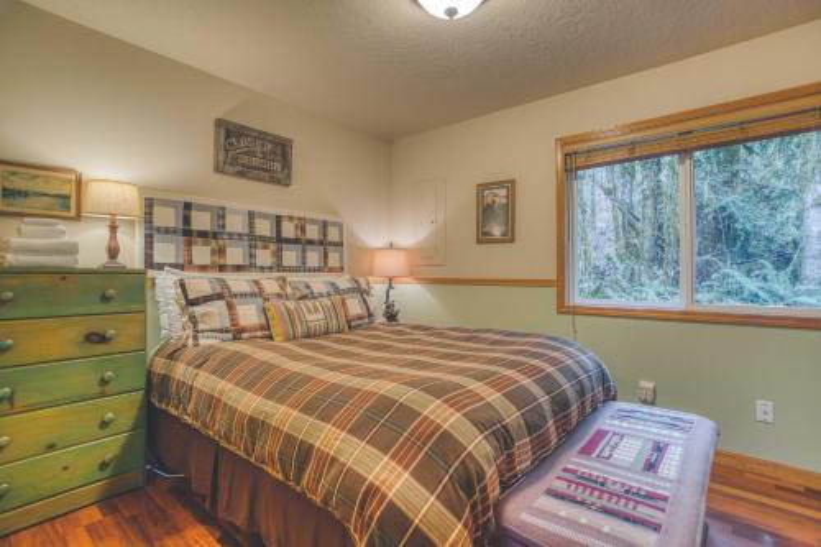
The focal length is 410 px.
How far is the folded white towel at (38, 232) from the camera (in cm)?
180.0
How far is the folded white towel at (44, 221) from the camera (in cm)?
181.4
